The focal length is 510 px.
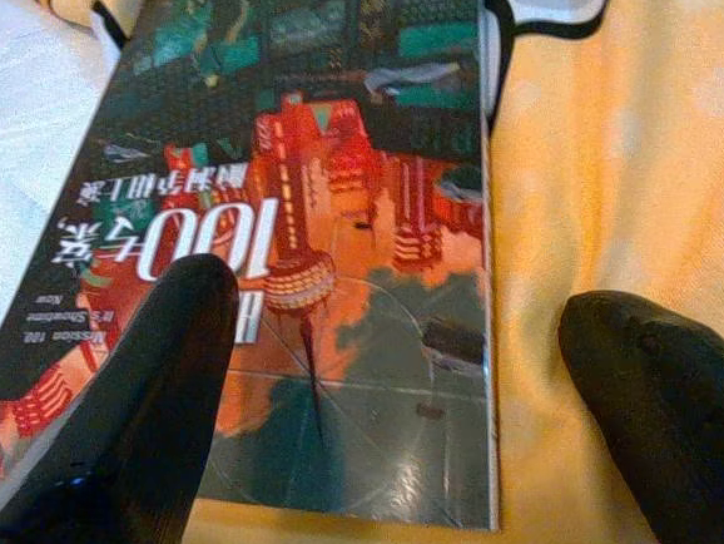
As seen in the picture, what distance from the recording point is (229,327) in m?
0.10

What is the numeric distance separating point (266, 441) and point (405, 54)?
0.11 metres

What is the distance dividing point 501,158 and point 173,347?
0.286 ft

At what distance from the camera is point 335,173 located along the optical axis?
13.2cm

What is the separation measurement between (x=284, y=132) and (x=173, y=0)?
93mm

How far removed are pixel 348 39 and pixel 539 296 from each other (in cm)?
9.8

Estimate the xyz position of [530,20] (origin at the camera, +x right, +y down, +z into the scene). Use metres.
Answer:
(0.046, -0.069, 0.137)

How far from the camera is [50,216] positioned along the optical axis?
0.524 feet

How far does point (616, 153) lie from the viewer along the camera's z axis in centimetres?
11.1

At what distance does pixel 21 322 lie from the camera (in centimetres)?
14.3

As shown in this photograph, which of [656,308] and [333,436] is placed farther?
[333,436]

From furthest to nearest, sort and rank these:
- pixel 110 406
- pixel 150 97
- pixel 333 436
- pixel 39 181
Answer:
pixel 39 181 > pixel 150 97 > pixel 333 436 > pixel 110 406

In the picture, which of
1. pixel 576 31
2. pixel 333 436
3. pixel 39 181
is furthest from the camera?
pixel 39 181

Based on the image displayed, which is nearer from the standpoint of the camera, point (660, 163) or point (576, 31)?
point (660, 163)

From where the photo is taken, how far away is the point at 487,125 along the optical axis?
12.6 cm

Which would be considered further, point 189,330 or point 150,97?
point 150,97

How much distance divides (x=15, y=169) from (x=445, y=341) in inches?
8.62

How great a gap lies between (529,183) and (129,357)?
0.09 m

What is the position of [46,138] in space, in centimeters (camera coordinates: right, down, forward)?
(-14.6, -6.2, 23.2)

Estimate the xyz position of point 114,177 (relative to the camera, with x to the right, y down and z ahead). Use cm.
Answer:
(-7.8, -3.0, 15.8)

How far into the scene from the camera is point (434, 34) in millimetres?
144

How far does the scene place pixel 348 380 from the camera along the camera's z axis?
4.21 inches

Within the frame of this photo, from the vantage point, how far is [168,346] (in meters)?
0.07
